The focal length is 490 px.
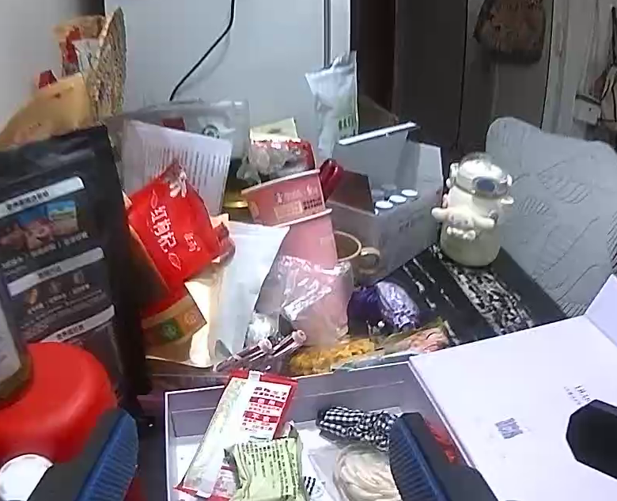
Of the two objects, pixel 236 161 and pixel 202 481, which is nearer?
pixel 202 481

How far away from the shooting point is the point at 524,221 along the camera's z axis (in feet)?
2.63

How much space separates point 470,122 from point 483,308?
256.4 centimetres

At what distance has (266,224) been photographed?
19.51 inches

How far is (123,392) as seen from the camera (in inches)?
15.05

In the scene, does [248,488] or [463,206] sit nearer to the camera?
[248,488]

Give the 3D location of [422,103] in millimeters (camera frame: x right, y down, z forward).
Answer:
(882, -1131, 3550)

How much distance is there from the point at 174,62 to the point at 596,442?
99.1 cm

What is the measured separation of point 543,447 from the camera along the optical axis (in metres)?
0.33

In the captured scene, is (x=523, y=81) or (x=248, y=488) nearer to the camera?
(x=248, y=488)

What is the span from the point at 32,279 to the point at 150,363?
0.14 m

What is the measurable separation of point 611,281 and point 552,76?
167.6 centimetres

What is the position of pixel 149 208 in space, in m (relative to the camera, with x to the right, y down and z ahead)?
(-0.179, -0.049, 0.529)

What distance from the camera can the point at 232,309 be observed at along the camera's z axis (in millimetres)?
452

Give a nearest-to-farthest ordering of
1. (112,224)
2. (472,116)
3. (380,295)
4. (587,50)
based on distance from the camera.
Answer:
(112,224) → (380,295) → (587,50) → (472,116)

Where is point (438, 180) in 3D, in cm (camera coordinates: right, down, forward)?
(20.8, -11.4, 75.3)

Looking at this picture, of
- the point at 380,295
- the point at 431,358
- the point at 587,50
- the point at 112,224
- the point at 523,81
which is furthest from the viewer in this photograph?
the point at 523,81

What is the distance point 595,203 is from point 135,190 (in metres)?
0.66

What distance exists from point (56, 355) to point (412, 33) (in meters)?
3.80

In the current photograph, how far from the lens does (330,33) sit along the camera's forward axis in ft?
3.16

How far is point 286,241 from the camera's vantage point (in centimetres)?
47.7

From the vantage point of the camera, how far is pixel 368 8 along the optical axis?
3.56 meters

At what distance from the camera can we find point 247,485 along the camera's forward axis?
0.29 m
